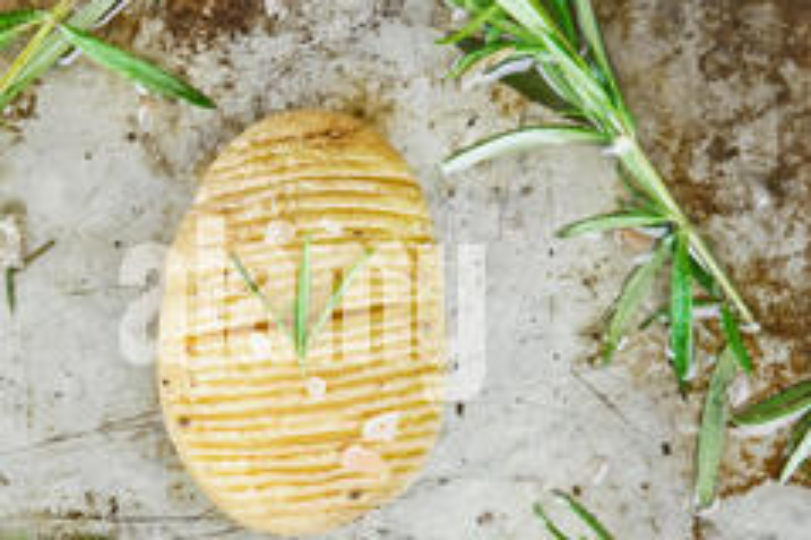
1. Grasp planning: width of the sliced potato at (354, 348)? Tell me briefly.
It's about 4.4 centimeters across.
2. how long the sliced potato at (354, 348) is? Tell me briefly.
Probably 6.6 centimeters.
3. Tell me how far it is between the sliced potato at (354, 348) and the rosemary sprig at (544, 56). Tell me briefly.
~5.5 centimeters
